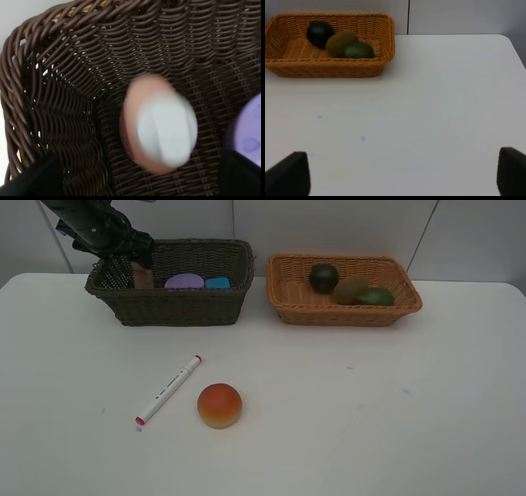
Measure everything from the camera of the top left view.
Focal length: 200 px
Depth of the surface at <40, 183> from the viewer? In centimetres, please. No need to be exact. about 8 cm
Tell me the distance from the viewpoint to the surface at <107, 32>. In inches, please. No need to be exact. about 7 in
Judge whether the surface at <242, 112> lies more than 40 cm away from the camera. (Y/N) N
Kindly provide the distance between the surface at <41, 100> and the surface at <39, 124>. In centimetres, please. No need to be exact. about 2 cm
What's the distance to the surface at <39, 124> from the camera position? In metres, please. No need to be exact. about 0.15 m
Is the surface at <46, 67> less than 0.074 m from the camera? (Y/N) N
